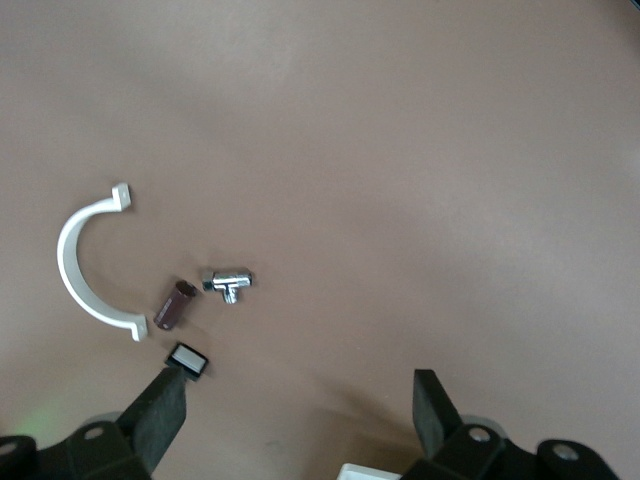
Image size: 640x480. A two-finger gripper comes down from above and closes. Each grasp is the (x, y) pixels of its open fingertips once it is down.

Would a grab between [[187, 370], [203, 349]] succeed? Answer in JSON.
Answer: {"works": true}

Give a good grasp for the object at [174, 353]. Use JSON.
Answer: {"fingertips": [[163, 338], [215, 376]]}

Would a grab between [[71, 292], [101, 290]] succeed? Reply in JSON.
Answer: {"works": true}

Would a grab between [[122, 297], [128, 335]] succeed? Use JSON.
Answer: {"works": true}

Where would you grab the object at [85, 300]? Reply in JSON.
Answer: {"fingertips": [[55, 249], [88, 265]]}

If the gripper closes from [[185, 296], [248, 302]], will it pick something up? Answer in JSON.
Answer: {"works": false, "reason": "blocked"}

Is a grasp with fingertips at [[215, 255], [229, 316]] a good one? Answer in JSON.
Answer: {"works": true}

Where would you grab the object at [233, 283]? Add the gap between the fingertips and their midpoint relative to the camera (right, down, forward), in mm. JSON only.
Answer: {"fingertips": [[226, 264], [232, 307]], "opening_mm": 58, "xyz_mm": [-118, 53, 490]}

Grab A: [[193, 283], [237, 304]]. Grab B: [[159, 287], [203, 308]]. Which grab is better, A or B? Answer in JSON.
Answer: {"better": "B", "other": "finger_hits_object"}

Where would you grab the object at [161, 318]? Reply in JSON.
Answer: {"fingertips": [[161, 294], [193, 313]]}

